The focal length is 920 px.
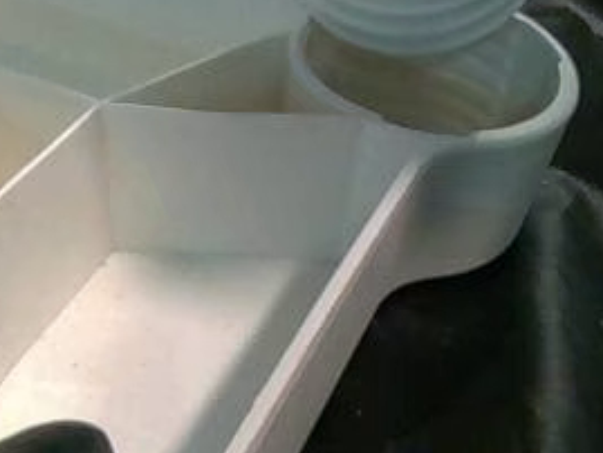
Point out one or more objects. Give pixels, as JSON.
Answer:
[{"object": "corner socket", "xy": [480, 126]}]

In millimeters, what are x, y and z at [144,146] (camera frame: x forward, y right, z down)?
(166, -28, -14)

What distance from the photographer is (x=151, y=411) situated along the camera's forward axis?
0.14m

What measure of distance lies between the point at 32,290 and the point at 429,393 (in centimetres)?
6.9

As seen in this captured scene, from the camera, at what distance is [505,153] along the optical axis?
15.8cm

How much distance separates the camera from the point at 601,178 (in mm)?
196

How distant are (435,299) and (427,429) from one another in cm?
3.0

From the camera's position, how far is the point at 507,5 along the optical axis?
14.9 centimetres

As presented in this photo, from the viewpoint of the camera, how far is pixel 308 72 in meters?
0.17

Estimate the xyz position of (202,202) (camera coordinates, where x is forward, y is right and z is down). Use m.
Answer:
(0.169, -0.018, -0.004)

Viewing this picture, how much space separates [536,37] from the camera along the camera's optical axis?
6.65 inches

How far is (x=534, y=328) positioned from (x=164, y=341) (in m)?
0.07

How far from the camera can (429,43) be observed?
0.15 metres

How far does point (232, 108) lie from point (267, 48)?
1.3 centimetres

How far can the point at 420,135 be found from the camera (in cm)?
15.7
